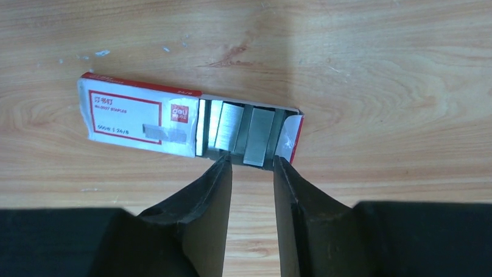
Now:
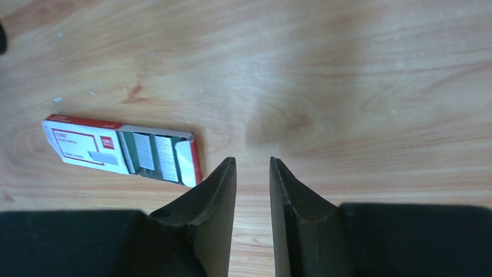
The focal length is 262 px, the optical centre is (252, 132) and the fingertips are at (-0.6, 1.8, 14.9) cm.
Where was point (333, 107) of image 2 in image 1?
[463, 89]
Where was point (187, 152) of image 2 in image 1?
[294, 130]
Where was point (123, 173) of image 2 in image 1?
[186, 155]
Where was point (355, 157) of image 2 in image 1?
[466, 141]
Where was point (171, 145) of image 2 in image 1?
[273, 120]
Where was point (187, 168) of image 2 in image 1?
[285, 149]
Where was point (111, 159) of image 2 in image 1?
[177, 136]
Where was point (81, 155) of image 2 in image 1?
[126, 130]
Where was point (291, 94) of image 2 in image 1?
[426, 72]
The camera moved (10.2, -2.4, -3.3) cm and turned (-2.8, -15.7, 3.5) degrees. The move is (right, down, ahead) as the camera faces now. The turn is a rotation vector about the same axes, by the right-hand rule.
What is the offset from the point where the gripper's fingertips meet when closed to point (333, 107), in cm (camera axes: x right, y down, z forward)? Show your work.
Same point in image 1: (463, 89)
Lens distortion: small
Corrected for the turn = (463, 89) rotated by (2.8, 15.7, -3.5) degrees = (619, 38)
Parallax in x = 619 - 333 = 286 px
Pixels from centre = 619 - 252 = 367 px
Depth = (focal length * move right - pixels from centre * move ahead) / parallax = (262 * 10.2 - 367 * (-3.3)) / 286 = (2672.4 - (-1211.1)) / 286 = 3883.5 / 286 = 13.6 cm
Right of the camera = (x - centre x) * depth / focal length = (333 - 252) * 13.6 / 262 = 4.2 cm
Down from the camera = (y - centre y) * depth / focal length = (107 - 132) * 13.6 / 262 = -1.3 cm
Offset = (right, down, depth) - fingertips = (4.2, -1.3, 13.6) - (-0.6, 1.8, 14.9) = (4.8, -3.1, -1.3) cm
If I closed now, would that point be between the fingertips? no
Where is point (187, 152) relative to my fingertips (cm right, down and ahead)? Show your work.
Same point in image 1: (294, 130)
Lens distortion: small
Corrected for the turn = (294, 130) rotated by (2.8, 15.7, -3.5) degrees = (373, 111)
Parallax in x = 373 - 187 = 186 px
Pixels from centre = 373 - 252 = 121 px
Depth = (focal length * move right - pixels from centre * move ahead) / parallax = (262 * 10.2 - 121 * (-3.3)) / 186 = (2672.4 - (-399.3)) / 186 = 3071.7 / 186 = 16.5 cm
Right of the camera = (x - centre x) * depth / focal length = (187 - 252) * 16.5 / 262 = -4.1 cm
Down from the camera = (y - centre y) * depth / focal length = (152 - 132) * 16.5 / 262 = 1.3 cm
Offset = (right, down, depth) - fingertips = (-4.1, 1.3, 16.5) - (-0.6, 1.8, 14.9) = (-3.5, -0.5, 1.6) cm
If I closed now, would that point be between the fingertips? maybe
